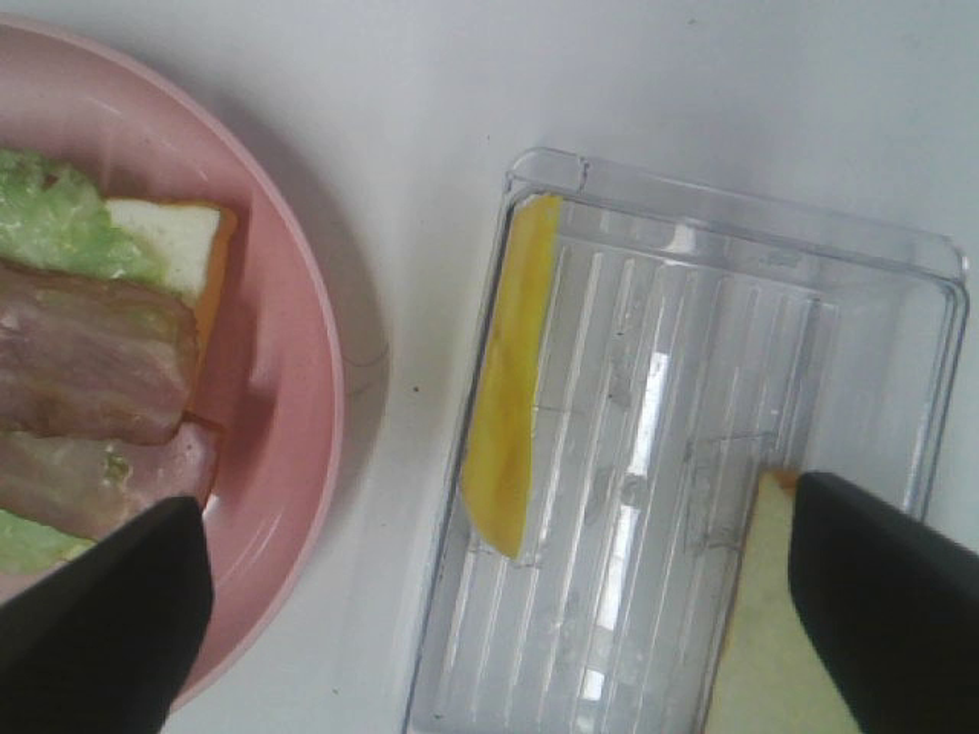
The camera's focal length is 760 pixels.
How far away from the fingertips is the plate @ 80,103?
191 millimetres.
